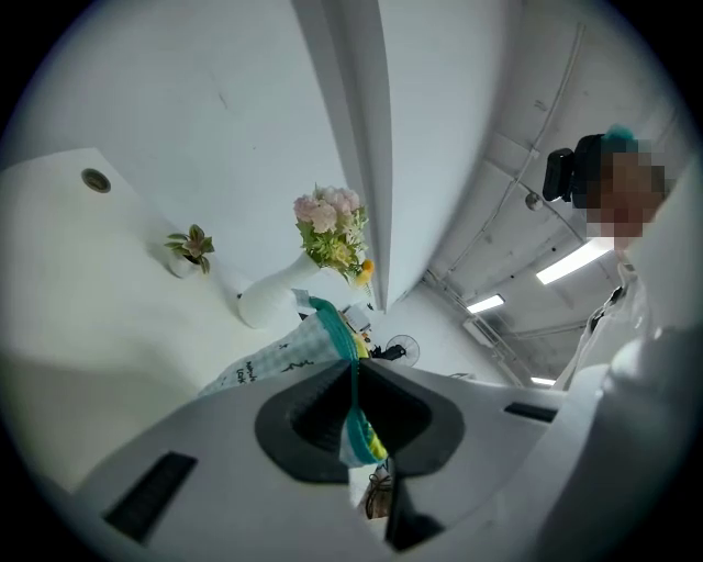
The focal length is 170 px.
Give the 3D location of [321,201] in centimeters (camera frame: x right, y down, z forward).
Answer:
(-4.9, -12.4, 24.0)

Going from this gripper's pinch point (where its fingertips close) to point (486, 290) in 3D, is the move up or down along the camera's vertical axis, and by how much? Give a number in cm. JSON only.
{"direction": "down", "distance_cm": 15.3}

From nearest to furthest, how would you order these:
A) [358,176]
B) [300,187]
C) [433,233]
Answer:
[300,187], [358,176], [433,233]

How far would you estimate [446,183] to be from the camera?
1140mm

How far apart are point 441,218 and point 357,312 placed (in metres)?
1.557

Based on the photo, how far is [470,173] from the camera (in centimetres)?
138.0

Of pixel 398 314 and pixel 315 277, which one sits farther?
pixel 398 314

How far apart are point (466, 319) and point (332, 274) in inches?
179.88

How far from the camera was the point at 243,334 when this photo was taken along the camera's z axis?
0.283 m

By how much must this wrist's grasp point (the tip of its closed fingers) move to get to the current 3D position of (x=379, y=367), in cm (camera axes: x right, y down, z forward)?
(0.8, -0.2, -1.8)

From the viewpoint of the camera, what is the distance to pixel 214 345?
20.1 centimetres

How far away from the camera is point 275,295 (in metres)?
0.323

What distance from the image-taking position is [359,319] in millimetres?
2097

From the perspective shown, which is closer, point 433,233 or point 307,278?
point 307,278

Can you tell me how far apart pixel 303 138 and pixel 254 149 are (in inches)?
6.69

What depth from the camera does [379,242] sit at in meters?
1.360

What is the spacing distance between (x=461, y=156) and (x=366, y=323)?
198.7 cm

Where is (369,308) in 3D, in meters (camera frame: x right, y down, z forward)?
(0.259, 0.442, 2.574)

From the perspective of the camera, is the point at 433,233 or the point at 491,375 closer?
the point at 433,233

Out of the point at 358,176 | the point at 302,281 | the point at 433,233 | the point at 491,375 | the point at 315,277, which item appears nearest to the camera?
the point at 302,281

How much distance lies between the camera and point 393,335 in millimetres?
4712

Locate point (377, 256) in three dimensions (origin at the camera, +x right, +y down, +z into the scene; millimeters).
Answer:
(237, -244, 1607)

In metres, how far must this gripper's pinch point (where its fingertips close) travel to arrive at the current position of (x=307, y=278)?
0.276

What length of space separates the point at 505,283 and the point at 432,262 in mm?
1870

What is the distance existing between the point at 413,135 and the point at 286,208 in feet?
2.016

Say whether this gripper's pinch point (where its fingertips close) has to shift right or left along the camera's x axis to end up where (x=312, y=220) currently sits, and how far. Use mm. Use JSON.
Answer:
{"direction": "left", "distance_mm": 68}

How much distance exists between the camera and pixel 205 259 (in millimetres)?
237
